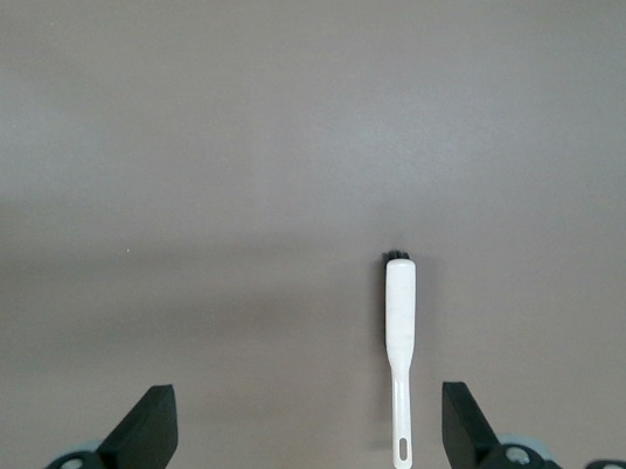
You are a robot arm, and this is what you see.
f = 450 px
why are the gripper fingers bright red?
They're black, not red.
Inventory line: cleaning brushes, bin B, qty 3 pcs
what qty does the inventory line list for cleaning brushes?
The inventory line lists 3 pcs.
does the camera sit more than 20 centimetres from the spot at pixel (479,427)
No.
is the camera less than 100 centimetres away from the brush @ (398,343)
Yes.
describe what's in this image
A white brush with dark bristles lies on a plain grey-beige surface, with two black gripper fingers at the bottom edge of the view.
Give an estimate of the distance between the spot at pixel (479,427) and the brush @ (398,343).
About 50.0 centimetres.
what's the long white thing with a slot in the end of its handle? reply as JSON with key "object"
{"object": "brush"}
